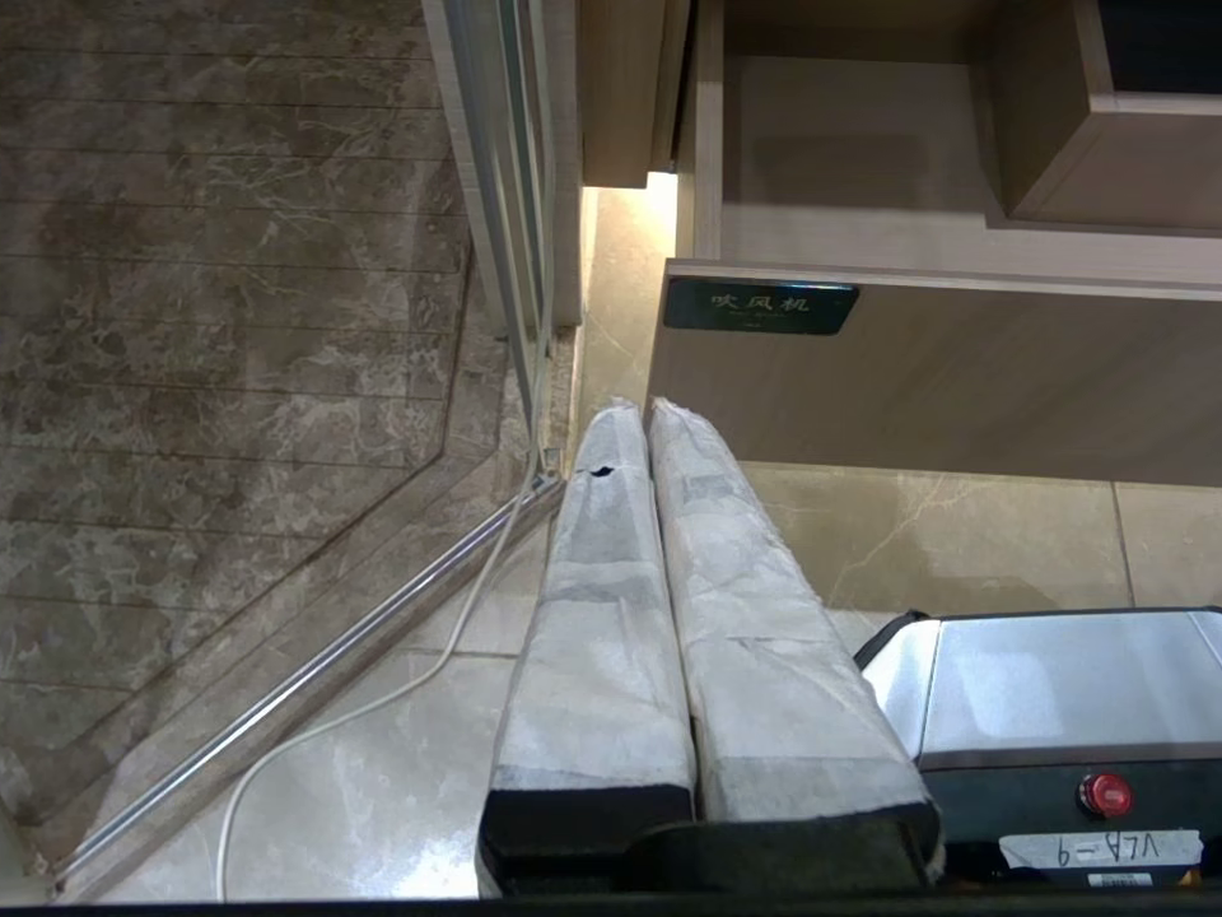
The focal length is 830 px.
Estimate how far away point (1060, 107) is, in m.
0.510
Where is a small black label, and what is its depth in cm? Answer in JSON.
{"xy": [709, 303], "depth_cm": 37.7}
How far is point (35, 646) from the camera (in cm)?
67.1
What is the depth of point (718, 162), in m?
0.475
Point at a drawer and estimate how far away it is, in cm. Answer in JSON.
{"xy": [1060, 352], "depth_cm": 41.4}
